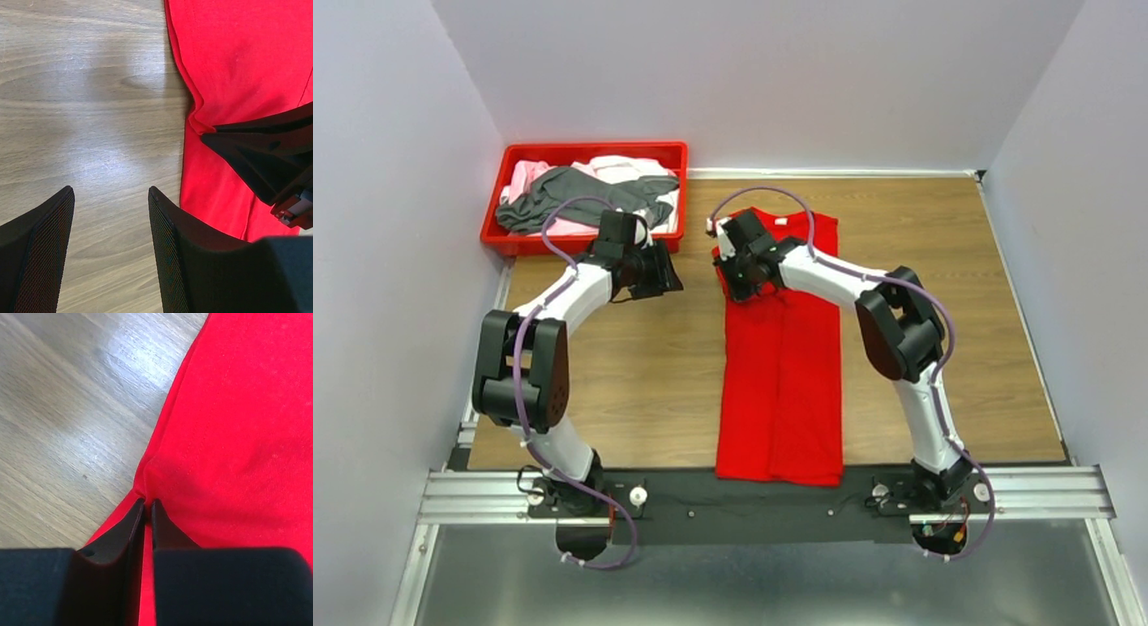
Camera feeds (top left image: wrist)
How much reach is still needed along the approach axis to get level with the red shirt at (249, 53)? 158 mm.
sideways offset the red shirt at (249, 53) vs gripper 133 mm to the right.
